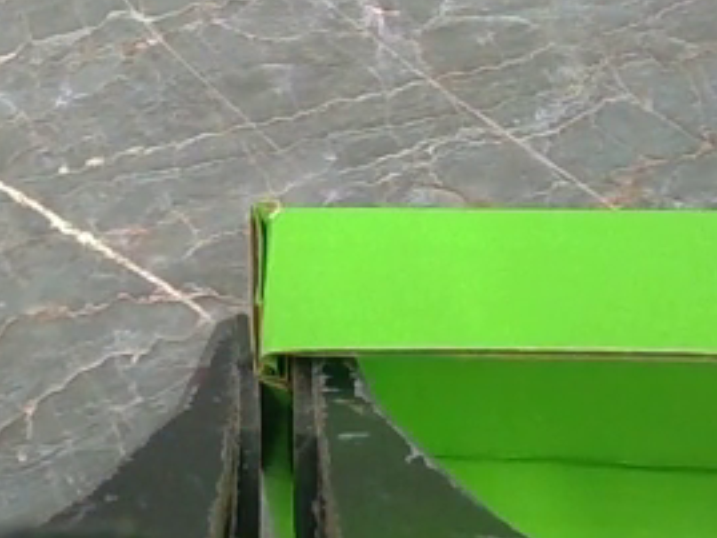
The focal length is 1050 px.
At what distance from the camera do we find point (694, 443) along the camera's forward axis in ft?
0.58

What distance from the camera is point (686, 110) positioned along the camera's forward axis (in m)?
0.24

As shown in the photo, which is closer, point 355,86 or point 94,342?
point 94,342

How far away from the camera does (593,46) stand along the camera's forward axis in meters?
0.25

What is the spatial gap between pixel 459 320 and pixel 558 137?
0.12 m

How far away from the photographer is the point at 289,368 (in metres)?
0.13

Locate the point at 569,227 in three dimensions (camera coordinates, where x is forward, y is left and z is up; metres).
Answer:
(0.127, -0.025, 0.005)

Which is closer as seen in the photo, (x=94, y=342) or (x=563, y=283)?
(x=563, y=283)

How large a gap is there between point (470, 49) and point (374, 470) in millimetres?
171

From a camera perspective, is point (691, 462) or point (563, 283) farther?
point (691, 462)

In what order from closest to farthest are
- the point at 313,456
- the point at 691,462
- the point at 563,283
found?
the point at 313,456 → the point at 563,283 → the point at 691,462

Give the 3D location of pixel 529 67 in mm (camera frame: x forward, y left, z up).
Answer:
(244, -40, 47)

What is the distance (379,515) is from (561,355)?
0.144ft

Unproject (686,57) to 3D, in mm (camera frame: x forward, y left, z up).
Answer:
(245, -76, 49)

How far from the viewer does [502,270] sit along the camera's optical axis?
0.406 feet

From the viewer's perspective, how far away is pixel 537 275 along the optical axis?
0.12 metres

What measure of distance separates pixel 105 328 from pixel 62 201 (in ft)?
0.12

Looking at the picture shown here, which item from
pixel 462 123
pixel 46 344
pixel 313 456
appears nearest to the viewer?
pixel 313 456

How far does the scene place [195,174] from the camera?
0.759 feet

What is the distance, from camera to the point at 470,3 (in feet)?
0.84

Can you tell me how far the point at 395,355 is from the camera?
12.2 cm

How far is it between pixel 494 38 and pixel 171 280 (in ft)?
0.32
